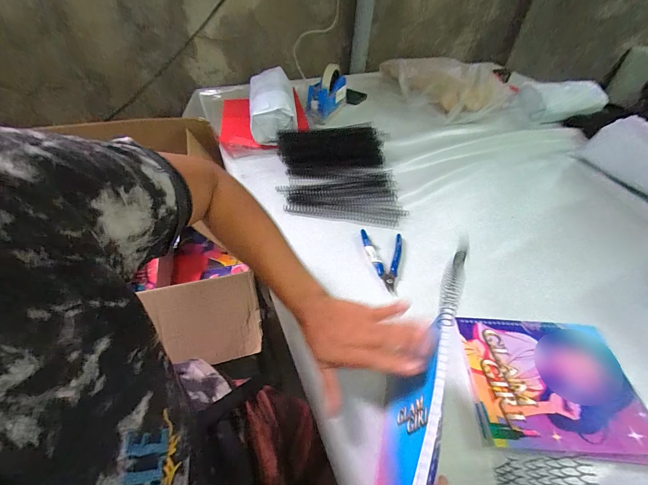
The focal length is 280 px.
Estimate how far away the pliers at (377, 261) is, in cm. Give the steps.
Opposite edges: (396, 235), (395, 294)
True size parallel to the image plane: about 9.7 cm
Size in pixels = sqrt((396 - 395)^2 + (294 - 235)^2) = 59 px
Distance = focal length * true size / size in pixels = 280 * 9.7 / 59 = 46.0 cm
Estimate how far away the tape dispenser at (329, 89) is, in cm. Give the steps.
Opposite edges: (344, 75), (308, 116)
True size parallel to the image plane: about 14.8 cm
Size in pixels = sqrt((344 - 308)^2 + (116 - 75)^2) = 55 px
Distance = focal length * true size / size in pixels = 280 * 14.8 / 55 = 75.3 cm
